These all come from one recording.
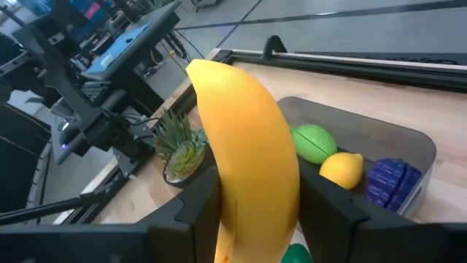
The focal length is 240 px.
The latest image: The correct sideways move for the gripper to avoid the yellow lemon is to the left.
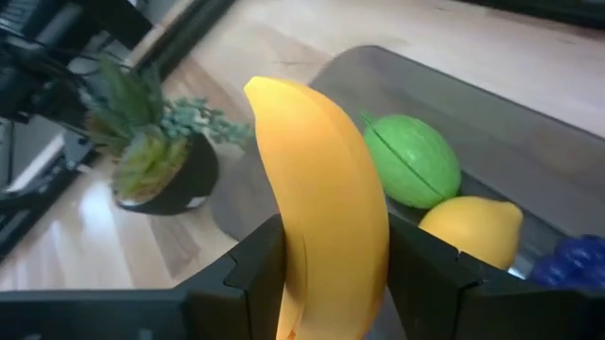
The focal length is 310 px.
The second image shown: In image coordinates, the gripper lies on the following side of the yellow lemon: left.
